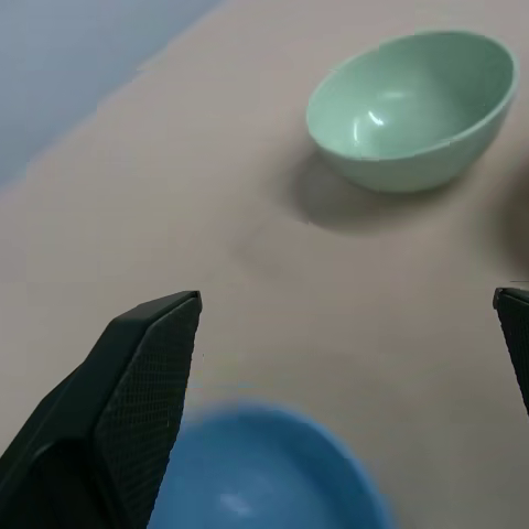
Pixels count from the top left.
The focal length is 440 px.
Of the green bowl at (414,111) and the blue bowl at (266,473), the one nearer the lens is the blue bowl.
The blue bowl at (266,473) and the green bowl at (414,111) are 27 cm apart.
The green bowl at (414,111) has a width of 12 cm.
